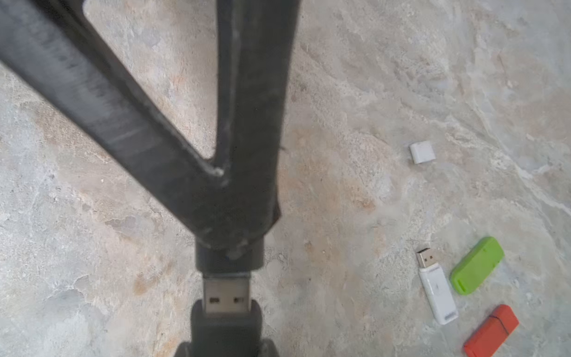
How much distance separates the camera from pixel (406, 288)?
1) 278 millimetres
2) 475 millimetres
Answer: 1
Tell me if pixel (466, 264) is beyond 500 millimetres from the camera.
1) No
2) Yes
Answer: 1
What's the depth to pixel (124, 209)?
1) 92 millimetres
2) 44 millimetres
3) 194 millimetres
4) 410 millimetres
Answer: 3
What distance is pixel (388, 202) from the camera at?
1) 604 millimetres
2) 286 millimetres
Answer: 2
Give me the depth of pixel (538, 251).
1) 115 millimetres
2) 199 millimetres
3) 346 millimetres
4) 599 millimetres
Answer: 3
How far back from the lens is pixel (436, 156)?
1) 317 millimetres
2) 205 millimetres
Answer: 1
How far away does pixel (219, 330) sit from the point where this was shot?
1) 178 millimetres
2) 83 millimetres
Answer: 2
